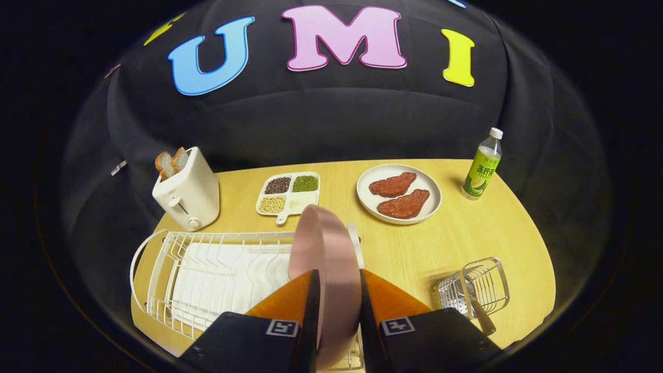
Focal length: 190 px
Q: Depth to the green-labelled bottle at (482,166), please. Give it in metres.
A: Its depth is about 0.320 m.
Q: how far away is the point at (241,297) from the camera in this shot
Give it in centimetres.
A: Somewhere near 24.2 cm.
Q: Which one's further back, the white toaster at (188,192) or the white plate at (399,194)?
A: I'd go with the white plate.
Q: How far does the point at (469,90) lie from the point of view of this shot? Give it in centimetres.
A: It's 44.9 cm away.
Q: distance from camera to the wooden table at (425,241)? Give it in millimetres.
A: The wooden table at (425,241) sits about 316 mm away.
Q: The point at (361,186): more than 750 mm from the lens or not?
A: no
